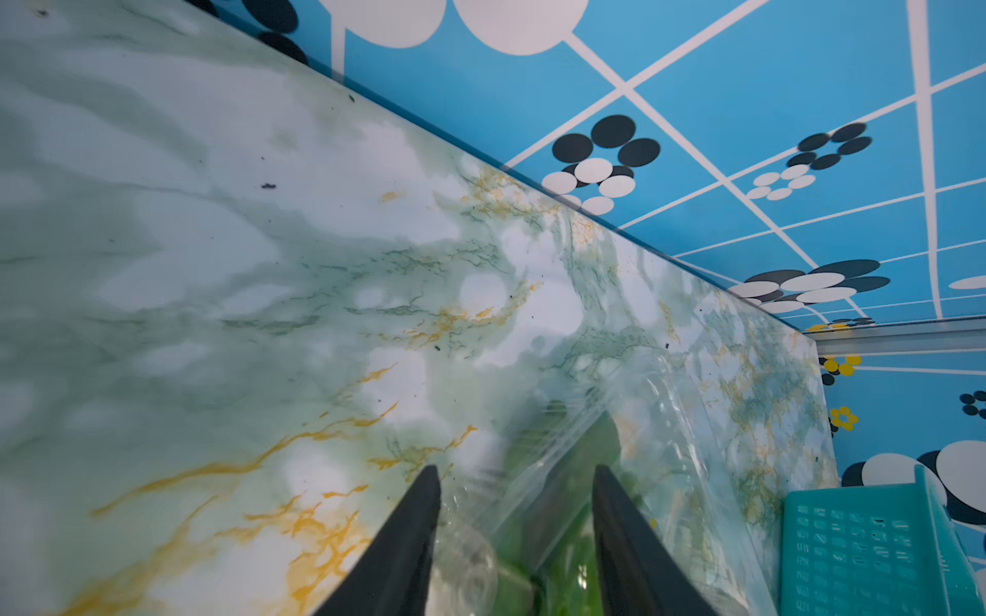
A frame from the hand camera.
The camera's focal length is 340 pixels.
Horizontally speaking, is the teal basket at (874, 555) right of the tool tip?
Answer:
Yes
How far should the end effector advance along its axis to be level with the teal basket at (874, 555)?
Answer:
3.7 in.
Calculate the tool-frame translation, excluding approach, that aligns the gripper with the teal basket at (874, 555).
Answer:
Right by 11.5 in, then down by 8.5 in.
